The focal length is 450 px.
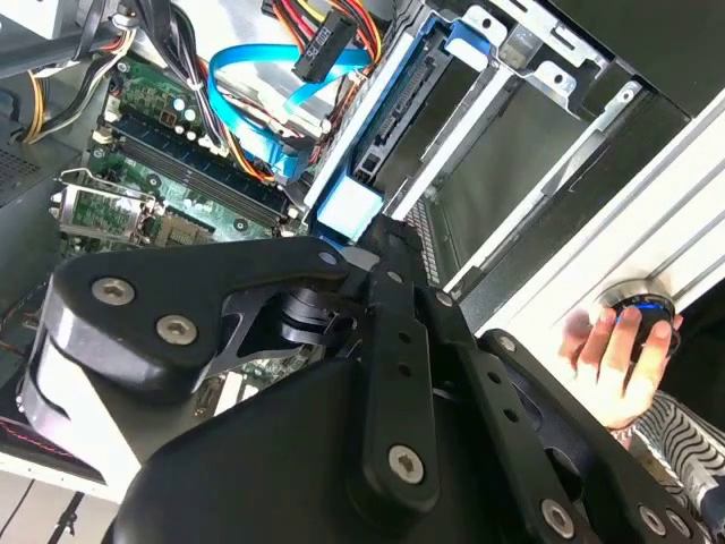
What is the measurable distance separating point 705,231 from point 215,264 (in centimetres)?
45.2

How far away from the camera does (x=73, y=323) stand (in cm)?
6.4

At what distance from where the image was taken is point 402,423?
70mm

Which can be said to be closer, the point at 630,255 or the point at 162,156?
the point at 162,156

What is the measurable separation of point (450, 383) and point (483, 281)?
0.115 m

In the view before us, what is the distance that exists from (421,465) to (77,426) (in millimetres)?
53

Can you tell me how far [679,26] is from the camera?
0.146 m

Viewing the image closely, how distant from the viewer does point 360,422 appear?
69 mm

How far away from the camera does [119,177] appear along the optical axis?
353 mm

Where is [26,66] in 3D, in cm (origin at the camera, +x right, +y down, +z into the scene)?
(-15.8, -9.6, 21.0)

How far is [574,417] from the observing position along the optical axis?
0.330 ft

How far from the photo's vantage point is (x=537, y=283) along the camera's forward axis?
0.430 m

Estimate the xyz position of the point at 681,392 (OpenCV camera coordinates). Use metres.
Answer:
(0.489, 0.187, 0.676)

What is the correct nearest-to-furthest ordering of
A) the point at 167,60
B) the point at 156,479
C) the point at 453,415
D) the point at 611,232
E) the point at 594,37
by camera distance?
1. the point at 156,479
2. the point at 453,415
3. the point at 594,37
4. the point at 167,60
5. the point at 611,232

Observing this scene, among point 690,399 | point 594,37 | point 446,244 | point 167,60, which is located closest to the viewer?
point 594,37

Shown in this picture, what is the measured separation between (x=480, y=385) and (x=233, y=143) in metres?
0.245

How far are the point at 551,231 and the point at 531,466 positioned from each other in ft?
0.455

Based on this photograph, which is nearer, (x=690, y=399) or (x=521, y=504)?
(x=521, y=504)

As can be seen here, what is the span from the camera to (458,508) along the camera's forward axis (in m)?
0.069

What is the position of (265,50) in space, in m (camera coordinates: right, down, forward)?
(-0.043, -0.100, 0.204)

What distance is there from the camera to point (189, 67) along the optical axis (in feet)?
0.825

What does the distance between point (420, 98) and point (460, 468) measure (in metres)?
0.150
